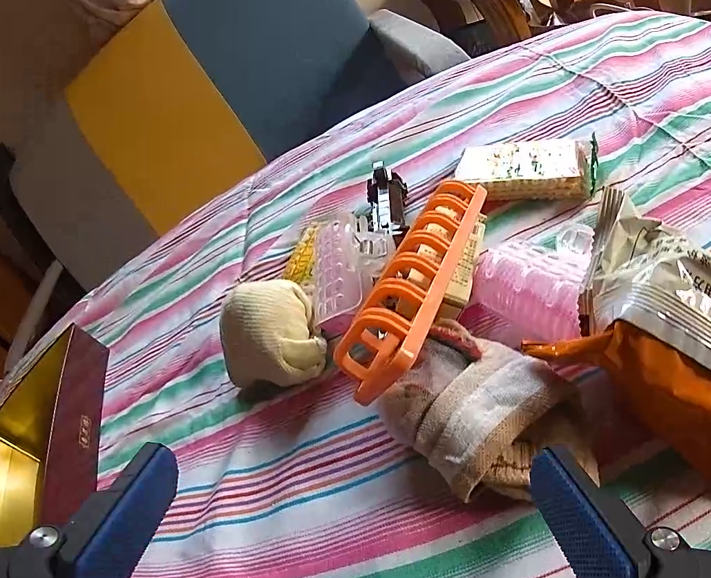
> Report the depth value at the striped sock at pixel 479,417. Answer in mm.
143 mm.
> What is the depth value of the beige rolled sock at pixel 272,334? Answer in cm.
22.3 cm.
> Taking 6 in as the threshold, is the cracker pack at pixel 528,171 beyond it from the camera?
Yep.
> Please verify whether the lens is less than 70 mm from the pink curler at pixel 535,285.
Nope.
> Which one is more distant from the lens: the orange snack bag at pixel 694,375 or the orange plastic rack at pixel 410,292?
The orange plastic rack.
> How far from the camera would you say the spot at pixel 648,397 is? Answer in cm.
11.2 cm.
